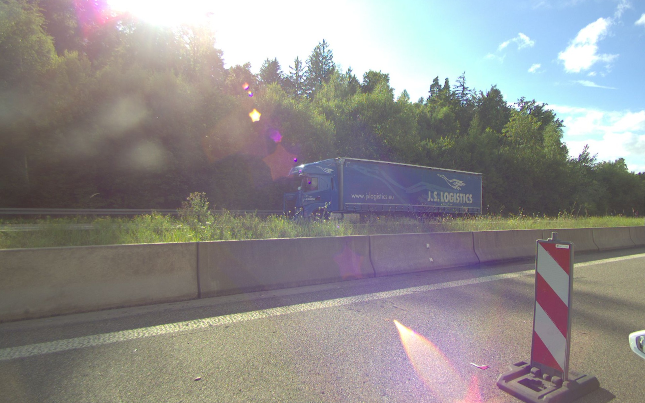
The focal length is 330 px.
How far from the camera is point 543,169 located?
49743 millimetres

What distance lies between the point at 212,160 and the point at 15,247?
2288 cm

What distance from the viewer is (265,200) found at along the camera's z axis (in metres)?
29.6

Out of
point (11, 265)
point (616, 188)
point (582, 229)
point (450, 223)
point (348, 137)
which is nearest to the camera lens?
point (11, 265)

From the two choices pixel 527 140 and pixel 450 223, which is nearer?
pixel 450 223

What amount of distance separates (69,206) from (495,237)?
25.1 meters

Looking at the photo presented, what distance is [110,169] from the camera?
2329 centimetres

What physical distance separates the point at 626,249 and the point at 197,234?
46.6 feet

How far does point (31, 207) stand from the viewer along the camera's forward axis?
1810 cm

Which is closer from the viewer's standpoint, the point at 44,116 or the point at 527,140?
the point at 44,116

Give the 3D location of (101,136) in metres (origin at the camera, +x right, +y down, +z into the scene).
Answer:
(-14.89, -4.34, 22.08)

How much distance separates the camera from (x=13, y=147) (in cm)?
2173

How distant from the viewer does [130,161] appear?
23.3 metres

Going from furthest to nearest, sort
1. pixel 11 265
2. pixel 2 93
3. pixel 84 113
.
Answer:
pixel 84 113 → pixel 2 93 → pixel 11 265

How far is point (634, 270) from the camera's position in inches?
315

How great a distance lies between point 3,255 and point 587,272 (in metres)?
10.6

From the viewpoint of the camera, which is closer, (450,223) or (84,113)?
(450,223)

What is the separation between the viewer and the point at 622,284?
640 centimetres

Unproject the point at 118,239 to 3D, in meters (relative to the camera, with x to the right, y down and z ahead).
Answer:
(-3.23, 0.54, 5.18)

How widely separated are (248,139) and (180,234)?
76.1 ft

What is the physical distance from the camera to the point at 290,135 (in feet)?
95.7

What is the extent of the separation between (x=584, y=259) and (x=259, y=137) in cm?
2391

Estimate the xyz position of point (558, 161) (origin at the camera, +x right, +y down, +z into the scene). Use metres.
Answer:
(37.47, -6.61, 53.17)
